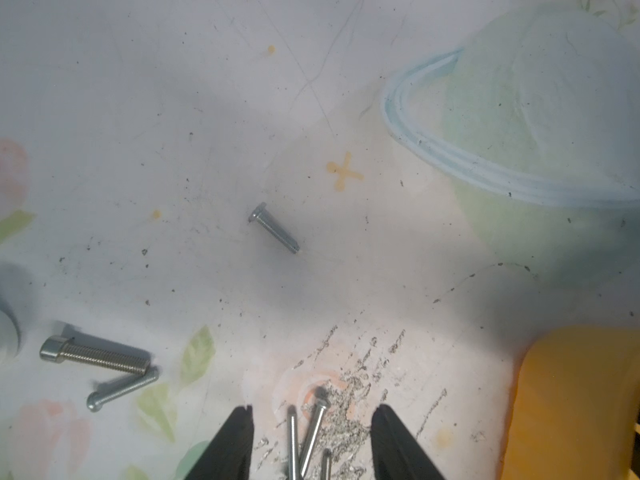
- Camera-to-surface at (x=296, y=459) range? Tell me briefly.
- Roughly 0.15m from the viewpoint.
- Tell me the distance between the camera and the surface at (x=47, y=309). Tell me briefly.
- 0.13m from the camera.
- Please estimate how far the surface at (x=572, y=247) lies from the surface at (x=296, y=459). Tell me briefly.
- They're about 0.23m apart.
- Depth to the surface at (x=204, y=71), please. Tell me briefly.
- Its depth is about 0.16m.
